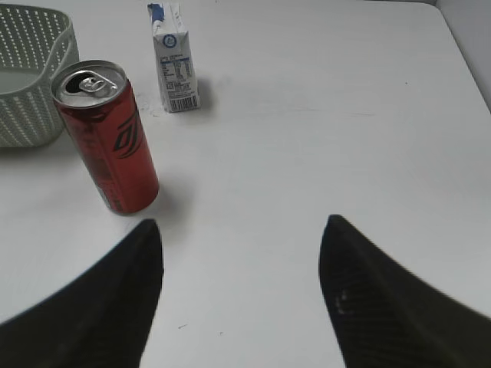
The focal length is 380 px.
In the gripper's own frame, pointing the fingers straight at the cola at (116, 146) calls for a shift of 9.5 centimeters to the left and 3.1 centimeters down.
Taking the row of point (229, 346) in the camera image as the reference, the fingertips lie above it.
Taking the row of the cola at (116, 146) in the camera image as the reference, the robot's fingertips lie below it.
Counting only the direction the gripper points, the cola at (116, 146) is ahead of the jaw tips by 17.6 centimeters.
